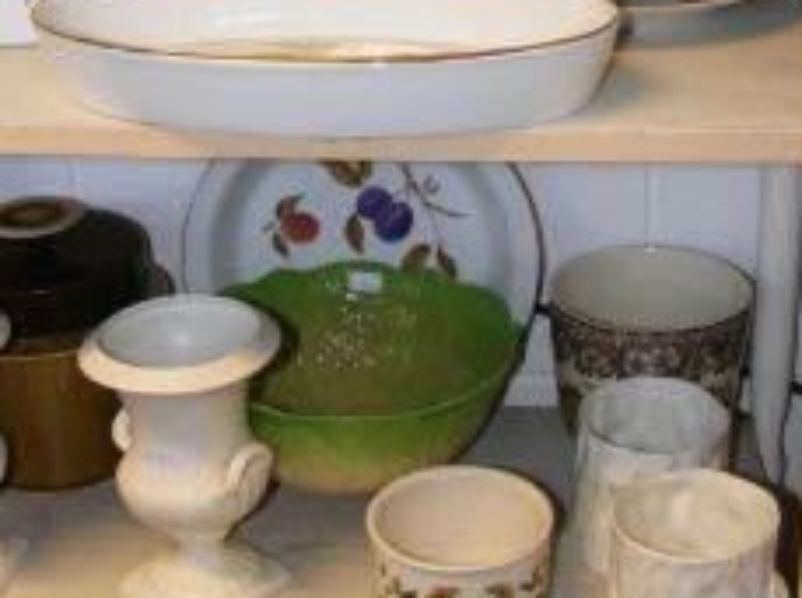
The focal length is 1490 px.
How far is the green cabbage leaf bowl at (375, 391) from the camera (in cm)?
106.9
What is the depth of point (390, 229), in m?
1.120
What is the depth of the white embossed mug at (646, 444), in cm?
95.5
